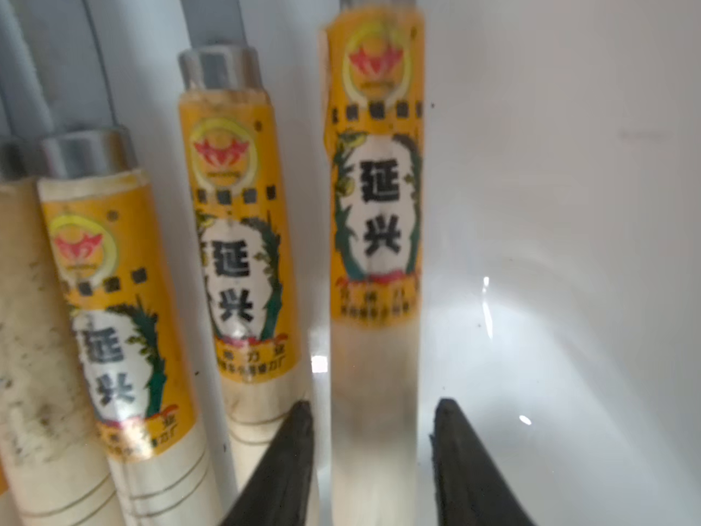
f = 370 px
From the wrist camera view, how far is the pale wooden handle at (374,207) from the fingertips? Roughly is fine. Answer in a sentence.
Answer: Distance from the claw tips to the pale wooden handle at (374,207) is estimated at 0.05 metres.
